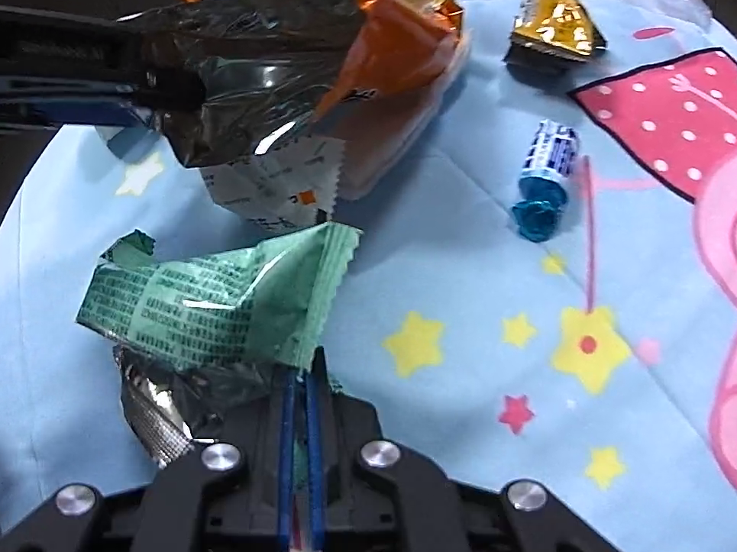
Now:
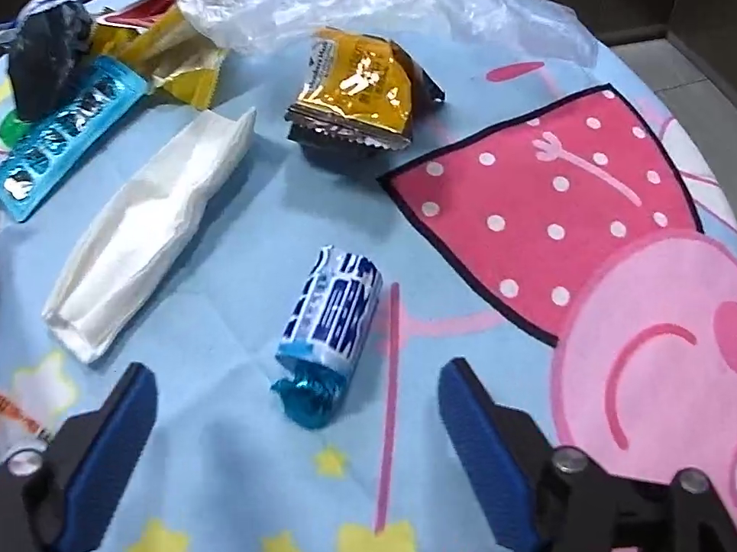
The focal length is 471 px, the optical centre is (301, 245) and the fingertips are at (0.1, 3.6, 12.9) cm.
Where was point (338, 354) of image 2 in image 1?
[564, 178]
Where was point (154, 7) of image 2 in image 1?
out of view
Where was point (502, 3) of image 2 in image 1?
out of view
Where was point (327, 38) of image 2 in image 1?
out of view
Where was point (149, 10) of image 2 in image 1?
out of view
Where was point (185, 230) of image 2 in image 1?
[433, 110]
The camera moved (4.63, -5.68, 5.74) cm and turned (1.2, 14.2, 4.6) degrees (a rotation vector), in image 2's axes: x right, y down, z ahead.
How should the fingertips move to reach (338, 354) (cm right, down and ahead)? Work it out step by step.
Same point in image 1: (564, 178)
Lens distortion: too large to triangulate
Estimated depth ≈ 12.3 cm
Right of the camera = (x - centre x) * depth / focal length = (338 - 301) * 12.3 / 471 = 1.0 cm
Down from the camera = (y - centre y) * depth / focal length = (354 - 245) * 12.3 / 471 = 2.8 cm
From the fingertips = (right, down, depth) - fingertips = (1.0, 2.8, 12.3) - (0.1, 3.6, 12.9) = (0.9, -0.8, -0.6) cm
Between the fingers? yes
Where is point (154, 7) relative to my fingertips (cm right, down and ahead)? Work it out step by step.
Same point in image 1: out of view, so can't triangulate
Estimated depth ≈ 26.1 cm
Right of the camera ≈ -9.3 cm
Down from the camera ≈ -15.1 cm
From the fingertips = (right, down, depth) - fingertips = (-9.3, -15.1, 26.1) - (0.1, 3.6, 12.9) = (-9.4, -18.7, 13.2) cm
Between the fingers? no
